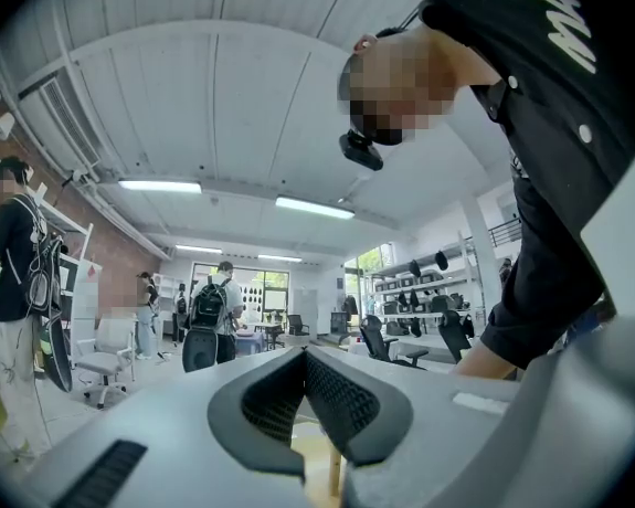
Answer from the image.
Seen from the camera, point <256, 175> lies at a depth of 2.2 metres.
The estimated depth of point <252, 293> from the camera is 5.5 metres.
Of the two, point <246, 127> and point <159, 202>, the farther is point <159, 202>.
